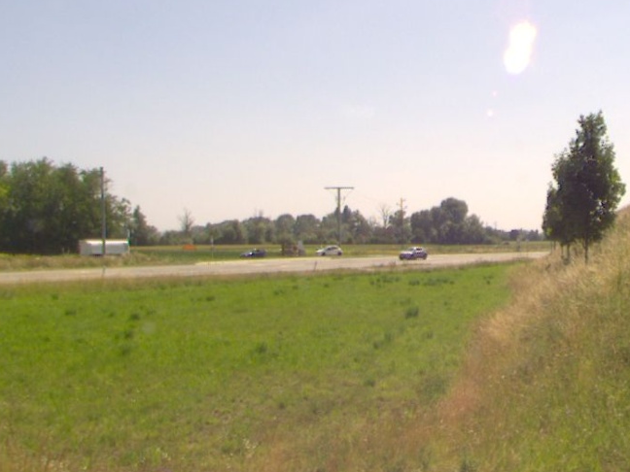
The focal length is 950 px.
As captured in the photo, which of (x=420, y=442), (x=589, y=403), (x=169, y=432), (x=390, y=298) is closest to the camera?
(x=589, y=403)

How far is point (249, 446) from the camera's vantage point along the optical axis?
56.5 feet

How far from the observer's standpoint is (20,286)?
204ft

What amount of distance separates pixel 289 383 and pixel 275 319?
58.8ft

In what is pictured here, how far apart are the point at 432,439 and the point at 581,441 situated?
4.21 m

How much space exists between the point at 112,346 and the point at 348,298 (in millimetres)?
24834

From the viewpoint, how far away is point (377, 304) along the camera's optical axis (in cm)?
5149

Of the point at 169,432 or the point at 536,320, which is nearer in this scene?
the point at 169,432

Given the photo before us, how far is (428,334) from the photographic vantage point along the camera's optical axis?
34914 millimetres

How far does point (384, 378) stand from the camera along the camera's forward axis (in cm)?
2532

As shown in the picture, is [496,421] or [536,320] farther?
[536,320]

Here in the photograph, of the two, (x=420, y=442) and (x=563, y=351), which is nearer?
(x=420, y=442)

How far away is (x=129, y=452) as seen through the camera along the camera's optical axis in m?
17.2

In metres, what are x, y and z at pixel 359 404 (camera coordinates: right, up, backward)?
(1.05, -3.71, -21.79)

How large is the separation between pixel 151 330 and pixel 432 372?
1609 cm

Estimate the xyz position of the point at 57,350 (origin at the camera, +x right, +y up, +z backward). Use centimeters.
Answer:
(-828, -363, -3264)

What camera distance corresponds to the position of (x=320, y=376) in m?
25.6

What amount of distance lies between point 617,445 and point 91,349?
23.5 meters

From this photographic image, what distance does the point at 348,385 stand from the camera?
2486 cm

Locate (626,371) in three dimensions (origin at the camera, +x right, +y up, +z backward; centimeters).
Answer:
(471, -197, -1392)

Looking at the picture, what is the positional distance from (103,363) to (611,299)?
16.5 metres

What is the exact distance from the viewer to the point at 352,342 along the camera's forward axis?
34.6m

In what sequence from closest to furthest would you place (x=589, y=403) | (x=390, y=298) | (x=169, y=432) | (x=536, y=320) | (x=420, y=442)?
1. (x=589, y=403)
2. (x=420, y=442)
3. (x=169, y=432)
4. (x=536, y=320)
5. (x=390, y=298)
